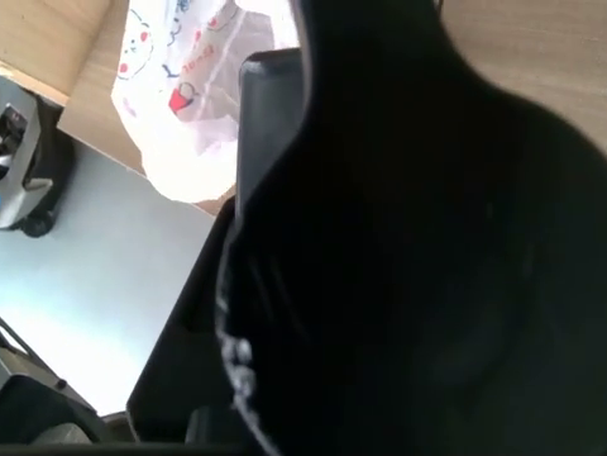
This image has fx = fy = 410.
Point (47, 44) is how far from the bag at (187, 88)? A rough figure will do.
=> 34 centimeters
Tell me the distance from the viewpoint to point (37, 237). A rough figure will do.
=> 186 centimeters
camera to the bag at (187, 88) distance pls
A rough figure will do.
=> 58 centimeters
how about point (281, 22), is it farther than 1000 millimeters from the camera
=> No
